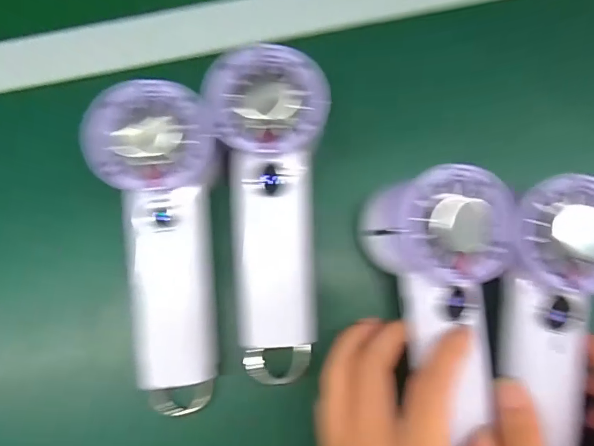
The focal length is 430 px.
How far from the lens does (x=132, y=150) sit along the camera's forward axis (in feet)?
0.79

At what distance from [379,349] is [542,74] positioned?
0.31 meters

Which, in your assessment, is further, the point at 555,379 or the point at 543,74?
the point at 543,74

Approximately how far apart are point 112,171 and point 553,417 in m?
0.28

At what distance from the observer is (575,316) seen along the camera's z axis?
243 mm

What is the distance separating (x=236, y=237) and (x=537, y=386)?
0.19 metres

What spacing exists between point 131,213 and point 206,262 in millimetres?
53

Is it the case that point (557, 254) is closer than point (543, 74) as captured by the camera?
Yes

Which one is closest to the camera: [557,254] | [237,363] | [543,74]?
[557,254]

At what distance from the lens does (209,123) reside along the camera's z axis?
0.25 m

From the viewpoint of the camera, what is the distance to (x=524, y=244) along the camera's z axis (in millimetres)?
235

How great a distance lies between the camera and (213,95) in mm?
249

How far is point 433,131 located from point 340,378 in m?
0.30

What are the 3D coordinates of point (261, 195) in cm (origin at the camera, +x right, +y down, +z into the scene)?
(-2.2, -1.7, 26.2)

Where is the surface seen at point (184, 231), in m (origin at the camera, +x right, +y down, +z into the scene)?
(-0.070, 0.005, 0.264)

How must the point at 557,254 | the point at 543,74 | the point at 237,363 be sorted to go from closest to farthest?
1. the point at 557,254
2. the point at 237,363
3. the point at 543,74

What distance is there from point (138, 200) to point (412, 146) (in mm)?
311

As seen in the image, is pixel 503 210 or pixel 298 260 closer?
pixel 503 210

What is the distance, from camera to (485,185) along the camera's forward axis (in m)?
0.24

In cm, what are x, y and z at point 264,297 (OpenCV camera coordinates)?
(-2.0, 4.6, 26.5)

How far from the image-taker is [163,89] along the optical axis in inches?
9.78

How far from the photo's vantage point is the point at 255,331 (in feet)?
0.86

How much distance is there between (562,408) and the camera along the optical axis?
23.9cm
